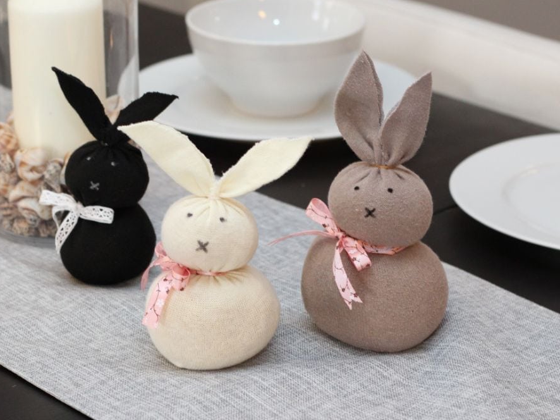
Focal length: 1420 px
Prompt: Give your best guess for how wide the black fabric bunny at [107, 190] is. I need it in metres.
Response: 0.077 metres.

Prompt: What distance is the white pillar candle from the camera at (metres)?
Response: 1.110 metres.

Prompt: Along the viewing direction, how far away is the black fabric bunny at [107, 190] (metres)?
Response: 1.043 metres.

